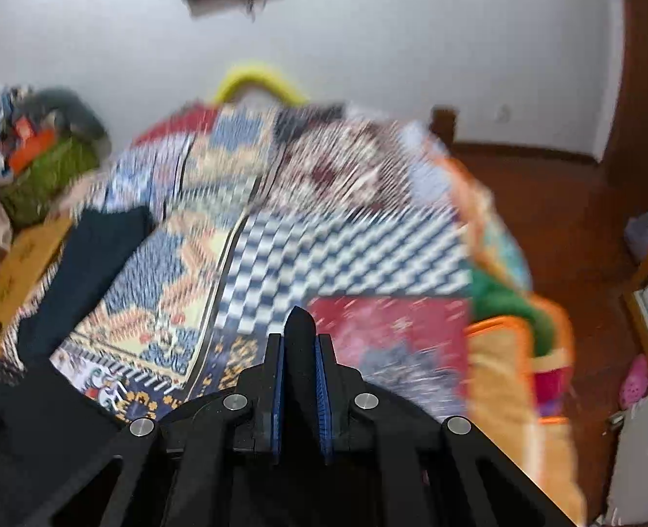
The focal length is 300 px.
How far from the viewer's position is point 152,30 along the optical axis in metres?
0.909

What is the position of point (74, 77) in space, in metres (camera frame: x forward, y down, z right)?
(0.961, -1.045, -1.313)

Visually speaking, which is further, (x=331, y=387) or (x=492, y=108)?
(x=492, y=108)

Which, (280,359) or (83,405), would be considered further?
(83,405)

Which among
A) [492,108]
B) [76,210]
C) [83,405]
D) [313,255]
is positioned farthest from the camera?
[492,108]

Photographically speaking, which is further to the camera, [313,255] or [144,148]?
[144,148]

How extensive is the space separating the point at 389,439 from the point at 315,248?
29.2 cm

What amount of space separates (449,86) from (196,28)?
1212 mm

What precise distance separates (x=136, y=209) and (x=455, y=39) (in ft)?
4.725

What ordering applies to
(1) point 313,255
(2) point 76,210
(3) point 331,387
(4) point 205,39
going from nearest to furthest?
(3) point 331,387, (1) point 313,255, (2) point 76,210, (4) point 205,39

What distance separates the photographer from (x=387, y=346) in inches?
10.74

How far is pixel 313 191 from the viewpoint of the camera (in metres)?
0.410

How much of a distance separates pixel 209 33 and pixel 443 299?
1.412 m

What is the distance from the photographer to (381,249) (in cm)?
33.0

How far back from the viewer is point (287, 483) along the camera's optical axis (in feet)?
0.216

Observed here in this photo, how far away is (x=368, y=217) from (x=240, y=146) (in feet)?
1.141

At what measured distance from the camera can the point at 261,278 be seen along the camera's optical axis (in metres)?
0.331

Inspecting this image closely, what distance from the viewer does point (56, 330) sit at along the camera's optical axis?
1.034ft

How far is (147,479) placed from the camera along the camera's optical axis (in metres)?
0.045

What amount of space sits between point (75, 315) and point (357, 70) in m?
1.379

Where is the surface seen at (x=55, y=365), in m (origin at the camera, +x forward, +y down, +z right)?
(0.230, 0.119, -0.310)

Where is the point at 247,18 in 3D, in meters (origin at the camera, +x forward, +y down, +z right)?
(0.949, -1.065, -0.297)

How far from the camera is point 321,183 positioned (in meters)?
0.414
